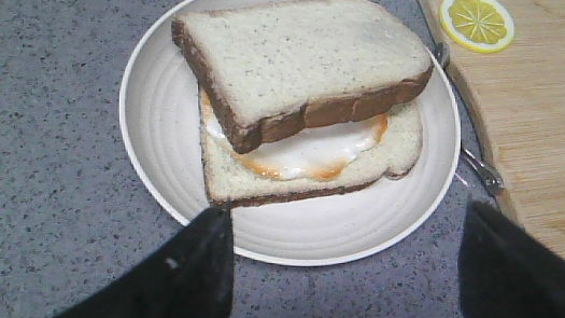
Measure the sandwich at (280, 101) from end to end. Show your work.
Real size: about 12.9 cm
Edge pixels: (200, 111), (425, 85)
Size in pixels = sqrt((425 - 200)^2 + (111 - 85)^2) = 226 px
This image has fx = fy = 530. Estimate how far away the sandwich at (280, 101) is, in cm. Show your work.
Distance from the camera = focal length * real size / size in pixels = 530 * 12.9 / 226 = 30.3 cm
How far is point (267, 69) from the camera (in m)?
0.284
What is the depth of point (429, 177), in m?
0.318
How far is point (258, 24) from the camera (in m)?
0.318
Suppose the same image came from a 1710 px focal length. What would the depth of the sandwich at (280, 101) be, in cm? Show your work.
Distance from the camera = focal length * real size / size in pixels = 1710 * 12.9 / 226 = 97.6 cm
